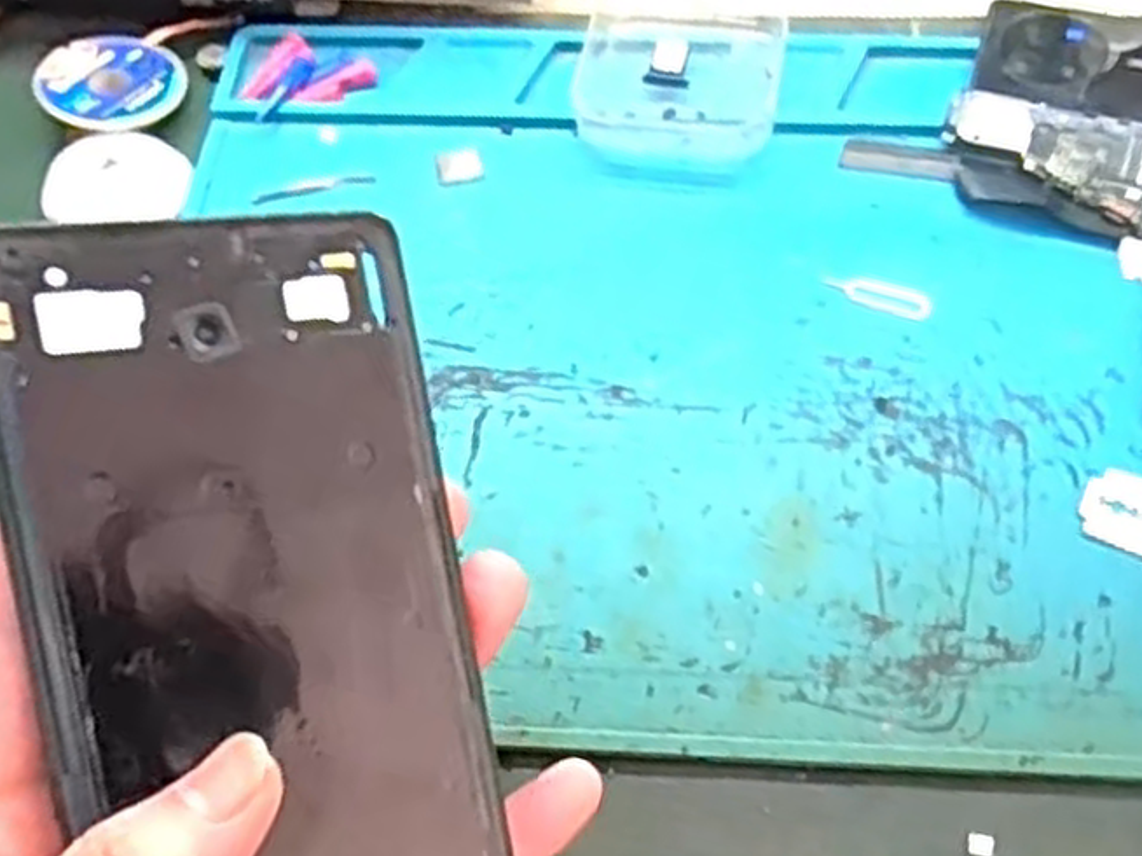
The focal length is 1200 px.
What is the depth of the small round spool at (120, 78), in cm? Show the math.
Endpoints: (30, 87), (189, 80)
Physical size ≈ 5.2 cm
Size in pixels = √((189 - 30)² + (87 - 80)²) = 159 px
Distance from the camera = focal length × physical size / size in pixels = 1200 × 5.2 / 159 = 39.2 cm
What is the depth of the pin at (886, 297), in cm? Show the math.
Endpoints: (825, 281), (932, 312)
Physical size ≈ 3.3 cm
Size in pixels = √((932 - 825)² + (312 - 281)²) = 111 px
Distance from the camera = focal length × physical size / size in pixels = 1200 × 3.3 / 111 = 35.7 cm
